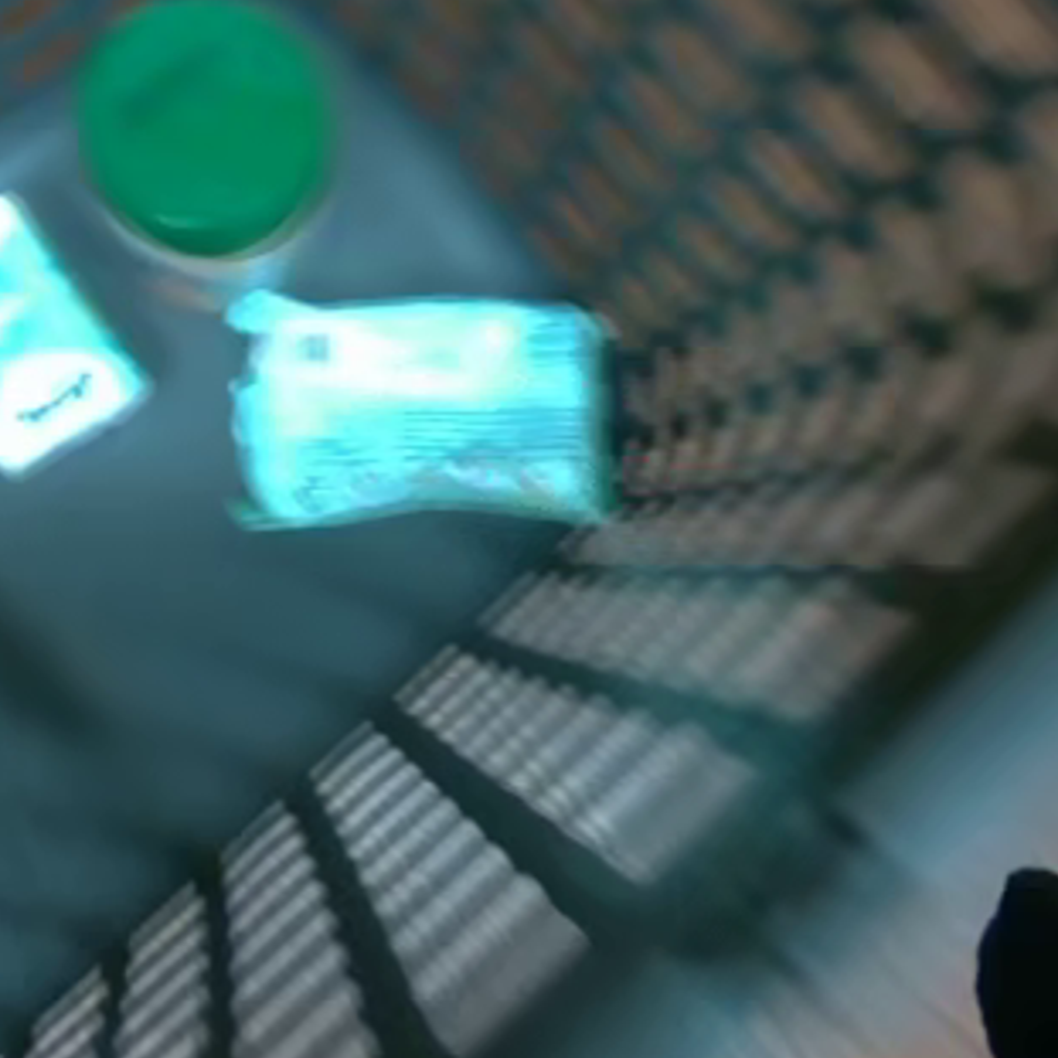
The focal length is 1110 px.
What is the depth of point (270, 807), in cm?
35.8
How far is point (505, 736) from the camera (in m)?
0.262
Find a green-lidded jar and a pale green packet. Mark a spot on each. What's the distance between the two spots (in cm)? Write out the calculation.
Green-lidded jar: pixel (205, 93), depth ≈ 30.0 cm
Pale green packet: pixel (416, 406), depth ≈ 35.9 cm
Offset across the image ≈ 9.6 cm
Depth offset = 35.9 − 30.0 = 5.9 cm
Total distance = √(offset across the image² + depth offset²) = √(9.6² + 5.9²) = 11.3 cm
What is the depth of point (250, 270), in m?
0.332
